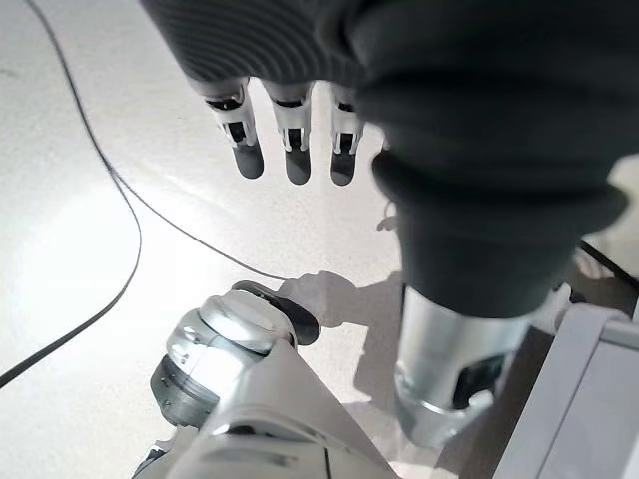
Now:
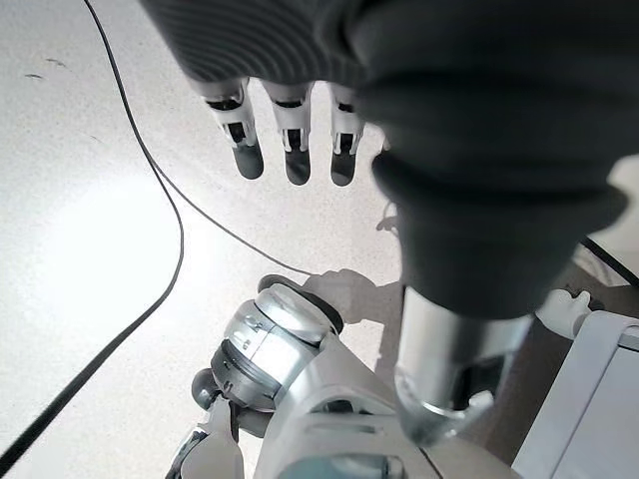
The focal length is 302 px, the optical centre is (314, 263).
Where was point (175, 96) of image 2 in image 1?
[133, 101]
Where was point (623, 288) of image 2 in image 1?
[608, 281]
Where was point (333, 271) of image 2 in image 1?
[311, 275]
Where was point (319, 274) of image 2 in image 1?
[295, 279]
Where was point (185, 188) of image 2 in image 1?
[146, 194]
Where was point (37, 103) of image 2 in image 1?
out of view
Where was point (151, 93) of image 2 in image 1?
[108, 99]
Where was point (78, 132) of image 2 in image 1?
[33, 142]
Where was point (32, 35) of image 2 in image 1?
out of view
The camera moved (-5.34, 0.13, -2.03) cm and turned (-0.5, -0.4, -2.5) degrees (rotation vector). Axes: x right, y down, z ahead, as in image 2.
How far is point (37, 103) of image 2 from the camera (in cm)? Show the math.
Same point in image 1: out of view, so can't triangulate
Estimated depth ≈ 57.2 cm
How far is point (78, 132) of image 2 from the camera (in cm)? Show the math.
Same point in image 1: (33, 142)
Lens distortion: small
With the camera's turn undone = (33, 142) rotated by (0.5, 0.4, 2.5) degrees = (41, 128)
Disparity in x = 41 - 78 = -37 px
Pixels from centre = 41 - 314 = -273 px
Depth = (focal length × move right - pixels from centre × move ahead) / disparity = (302 × (-5.34) - (-273) × (-2.03)) / (-37) = (-1612.68 - 554.19) / (-37) = -2166.87 / (-37) = 58.6 cm
